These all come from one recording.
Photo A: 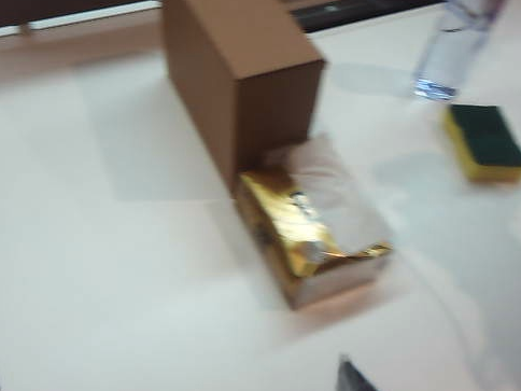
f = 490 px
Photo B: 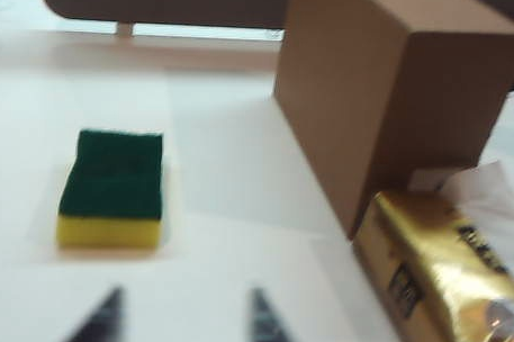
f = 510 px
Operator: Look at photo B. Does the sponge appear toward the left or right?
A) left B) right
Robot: A
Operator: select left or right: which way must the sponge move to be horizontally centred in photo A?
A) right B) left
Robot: B
